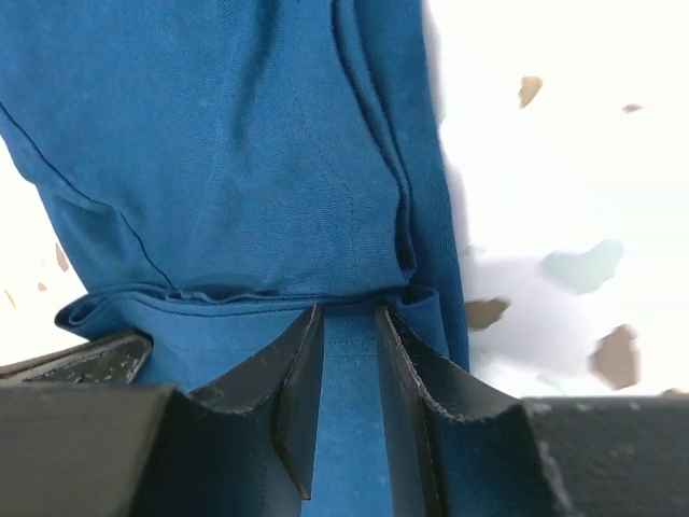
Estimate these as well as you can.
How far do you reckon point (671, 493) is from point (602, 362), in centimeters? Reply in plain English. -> A straight line from point (671, 493) to point (602, 362) would be 10.6 centimeters long.
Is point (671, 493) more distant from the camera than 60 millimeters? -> No.
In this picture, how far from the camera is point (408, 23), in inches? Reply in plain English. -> Measured from the camera, point (408, 23) is 4.3 inches away.
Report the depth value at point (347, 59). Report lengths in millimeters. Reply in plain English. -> Point (347, 59) appears at a camera distance of 120 millimeters.
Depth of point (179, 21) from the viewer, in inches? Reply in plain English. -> The camera sees point (179, 21) at a depth of 5.6 inches.
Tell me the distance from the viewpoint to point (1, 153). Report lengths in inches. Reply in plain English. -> The camera sees point (1, 153) at a depth of 10.2 inches.
